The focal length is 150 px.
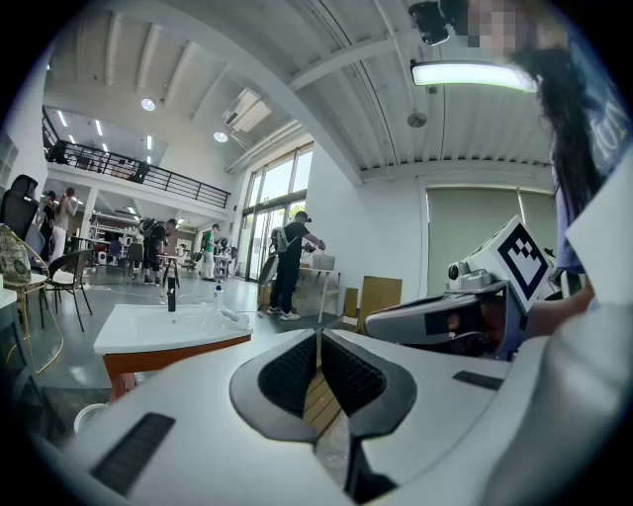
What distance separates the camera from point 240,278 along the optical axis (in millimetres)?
4735

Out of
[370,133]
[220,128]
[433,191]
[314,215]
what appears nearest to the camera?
[370,133]

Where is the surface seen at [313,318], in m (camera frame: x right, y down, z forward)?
(-0.089, 0.961, 2.157)

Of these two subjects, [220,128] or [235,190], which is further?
[235,190]

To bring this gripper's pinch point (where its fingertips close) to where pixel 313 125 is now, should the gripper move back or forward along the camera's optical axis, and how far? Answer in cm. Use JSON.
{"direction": "forward", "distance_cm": 126.5}

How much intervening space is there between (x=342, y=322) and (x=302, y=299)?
766mm

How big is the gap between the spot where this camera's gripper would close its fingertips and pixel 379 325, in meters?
0.053

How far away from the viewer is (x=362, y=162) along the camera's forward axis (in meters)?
2.294

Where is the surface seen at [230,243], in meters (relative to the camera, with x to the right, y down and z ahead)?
(-3.128, -0.417, 4.867)

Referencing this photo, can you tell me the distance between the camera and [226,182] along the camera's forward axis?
17.305ft

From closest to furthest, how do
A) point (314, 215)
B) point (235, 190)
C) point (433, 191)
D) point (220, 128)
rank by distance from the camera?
point (433, 191), point (314, 215), point (220, 128), point (235, 190)

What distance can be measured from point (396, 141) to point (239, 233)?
17.507ft

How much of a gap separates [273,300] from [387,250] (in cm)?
191.6

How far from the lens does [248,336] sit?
577 millimetres

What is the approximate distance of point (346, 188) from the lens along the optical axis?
269.7cm

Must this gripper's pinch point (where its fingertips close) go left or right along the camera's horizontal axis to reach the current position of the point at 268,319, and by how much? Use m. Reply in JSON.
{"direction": "left", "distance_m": 0.695}

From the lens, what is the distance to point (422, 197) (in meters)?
1.984

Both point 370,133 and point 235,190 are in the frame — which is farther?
point 235,190

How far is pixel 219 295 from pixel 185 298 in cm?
208.0

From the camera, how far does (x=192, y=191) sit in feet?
14.045

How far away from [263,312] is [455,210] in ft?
10.936

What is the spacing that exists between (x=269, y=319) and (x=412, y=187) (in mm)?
2969

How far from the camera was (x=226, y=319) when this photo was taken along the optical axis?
21.61 inches

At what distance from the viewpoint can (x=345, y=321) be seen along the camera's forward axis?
236.2 centimetres

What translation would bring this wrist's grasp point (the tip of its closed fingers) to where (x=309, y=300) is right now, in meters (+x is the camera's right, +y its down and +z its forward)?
(-0.173, 0.713, 2.326)

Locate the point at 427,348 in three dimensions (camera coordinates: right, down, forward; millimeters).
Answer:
(96, 82, 102)
